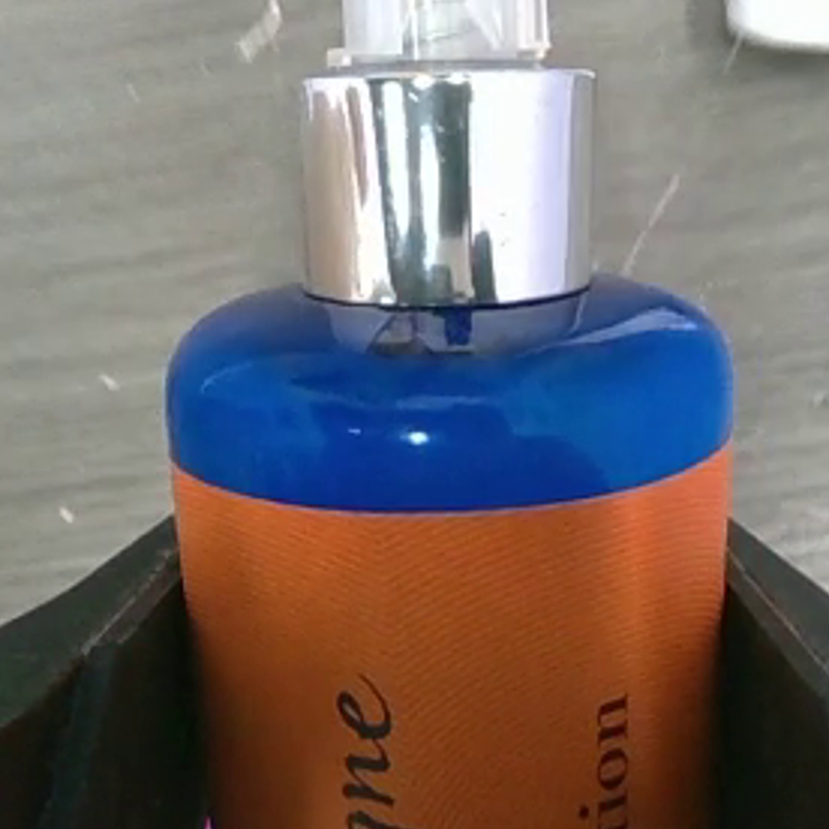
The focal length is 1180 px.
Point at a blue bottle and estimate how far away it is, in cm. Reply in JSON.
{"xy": [449, 446], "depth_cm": 9.2}
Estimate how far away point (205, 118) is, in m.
0.22
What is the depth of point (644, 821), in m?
0.10
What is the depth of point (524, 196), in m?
0.10
